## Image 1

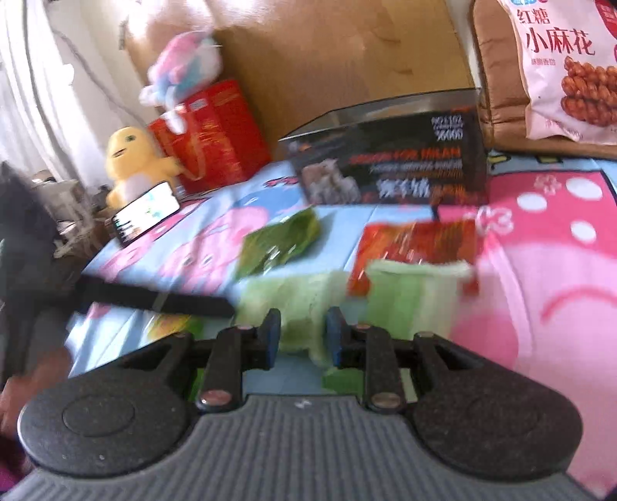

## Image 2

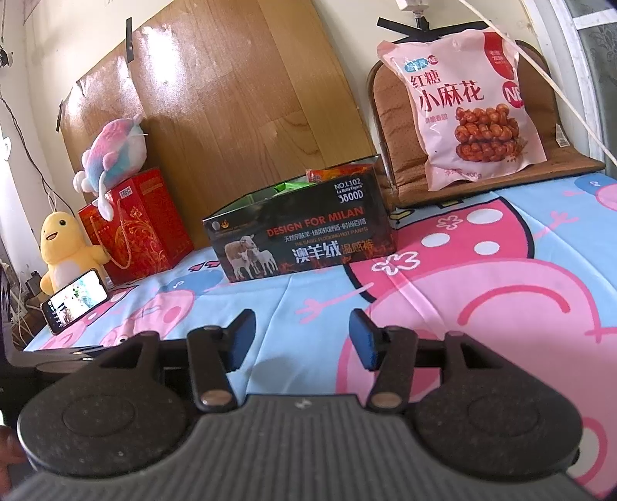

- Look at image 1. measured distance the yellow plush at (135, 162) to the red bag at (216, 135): 185 mm.
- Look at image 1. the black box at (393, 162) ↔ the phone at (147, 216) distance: 487 mm.
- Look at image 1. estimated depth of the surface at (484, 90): 316 mm.
